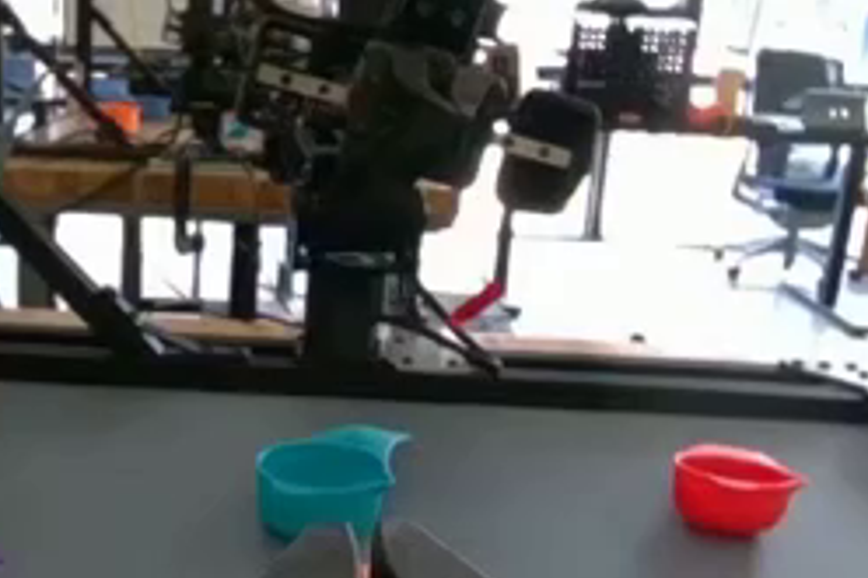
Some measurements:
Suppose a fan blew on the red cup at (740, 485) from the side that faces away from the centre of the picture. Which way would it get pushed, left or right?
Left.

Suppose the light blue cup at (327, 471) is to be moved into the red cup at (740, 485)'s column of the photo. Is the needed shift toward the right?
Yes.

